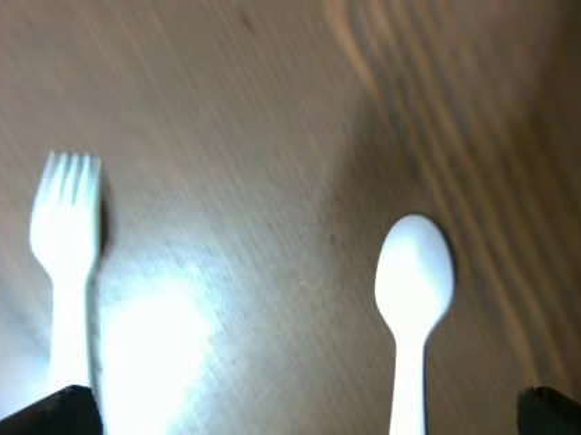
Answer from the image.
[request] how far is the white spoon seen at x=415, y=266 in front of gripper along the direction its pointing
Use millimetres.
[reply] about 104 millimetres
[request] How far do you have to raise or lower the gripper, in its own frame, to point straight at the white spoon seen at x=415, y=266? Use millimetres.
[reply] down 20 millimetres
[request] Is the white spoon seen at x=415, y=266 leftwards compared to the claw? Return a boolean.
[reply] false
